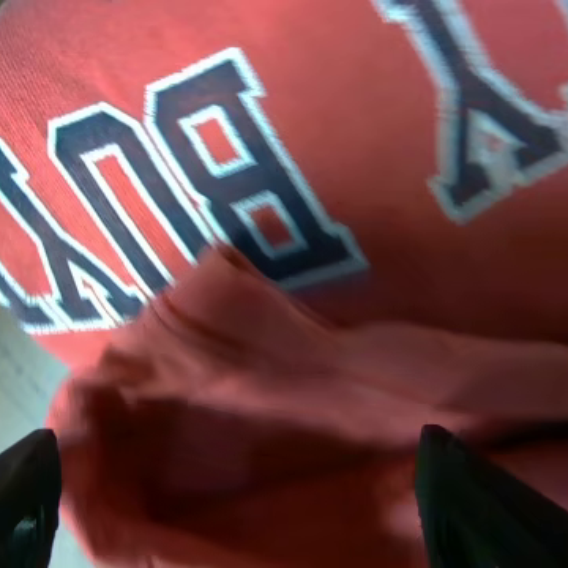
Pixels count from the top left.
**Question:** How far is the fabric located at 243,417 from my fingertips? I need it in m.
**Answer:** 0.032 metres

